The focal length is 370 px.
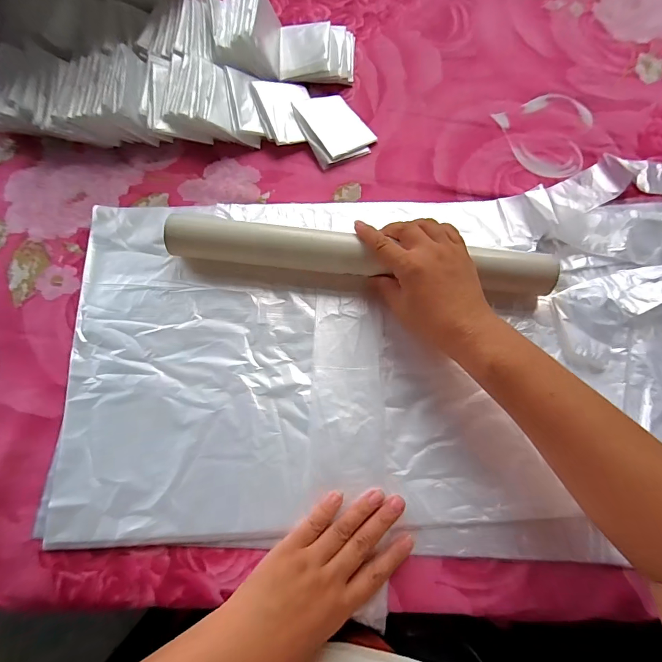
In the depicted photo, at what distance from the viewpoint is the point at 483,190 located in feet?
1.348

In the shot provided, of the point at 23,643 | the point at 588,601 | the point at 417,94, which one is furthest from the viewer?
the point at 23,643

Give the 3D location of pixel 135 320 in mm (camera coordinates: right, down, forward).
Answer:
(-183, -9, 350)

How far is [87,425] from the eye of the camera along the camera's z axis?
1.044 ft

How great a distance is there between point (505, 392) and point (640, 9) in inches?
24.24

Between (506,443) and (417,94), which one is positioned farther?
(417,94)

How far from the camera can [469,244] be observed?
0.379 metres

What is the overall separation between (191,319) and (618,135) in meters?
0.521

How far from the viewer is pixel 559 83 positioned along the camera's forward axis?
1.529 ft

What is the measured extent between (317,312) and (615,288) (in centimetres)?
28.4

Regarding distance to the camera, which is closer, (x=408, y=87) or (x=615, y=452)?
(x=615, y=452)

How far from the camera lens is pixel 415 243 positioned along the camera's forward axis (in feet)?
1.026

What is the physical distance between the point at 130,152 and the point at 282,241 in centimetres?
22.1

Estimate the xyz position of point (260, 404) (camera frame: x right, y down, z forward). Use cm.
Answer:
(-6.2, 6.4, 32.6)

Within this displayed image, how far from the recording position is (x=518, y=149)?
434 mm

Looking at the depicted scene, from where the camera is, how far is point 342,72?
1.471 feet

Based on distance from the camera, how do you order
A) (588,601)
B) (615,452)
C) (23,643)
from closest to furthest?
(615,452)
(588,601)
(23,643)

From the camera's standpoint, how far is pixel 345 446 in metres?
0.316

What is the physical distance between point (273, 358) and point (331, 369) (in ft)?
0.179

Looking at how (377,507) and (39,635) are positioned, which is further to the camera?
(39,635)

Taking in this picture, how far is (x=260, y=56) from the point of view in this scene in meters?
0.429

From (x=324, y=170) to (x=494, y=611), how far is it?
1.434ft

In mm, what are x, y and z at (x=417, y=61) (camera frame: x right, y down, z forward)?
(110, -344, 477)
